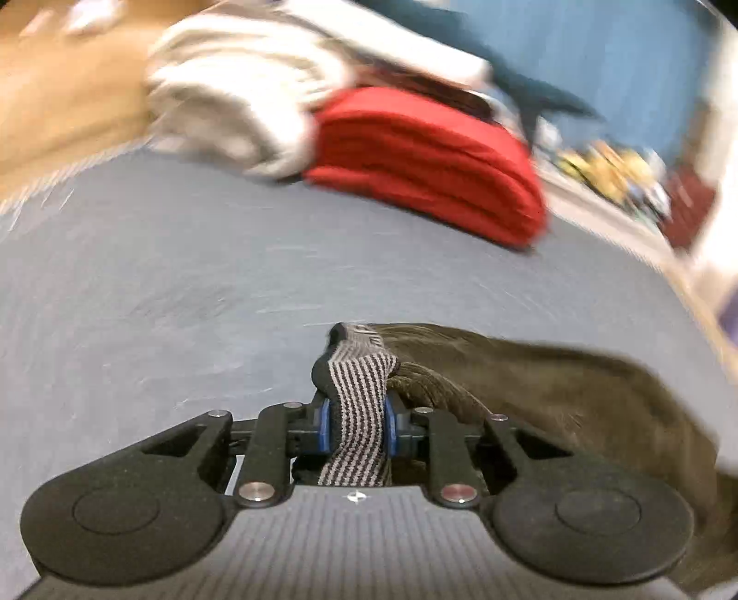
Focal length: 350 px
The distance from the camera to pixel (220, 183) comes out to 703 millimetres.
The z-distance from the camera to pixel (286, 91) is 704 millimetres.
Comparing pixel (385, 208) and pixel (394, 128), the more distant object is pixel (385, 208).
Measured in 3D, the distance from pixel (385, 208) to pixel (286, 91) is 388 millimetres.
Measured from the camera, the farther of pixel (94, 446) and pixel (339, 139) is pixel (339, 139).
Relative to the camera, pixel (404, 145) sits at a depth of 680 millimetres.
Measured in 3D, the distance from pixel (339, 139) to pixel (94, 446) is 744 millimetres.
Measured in 3D, the distance from pixel (404, 145) to pixel (394, 128) is 45 millimetres.
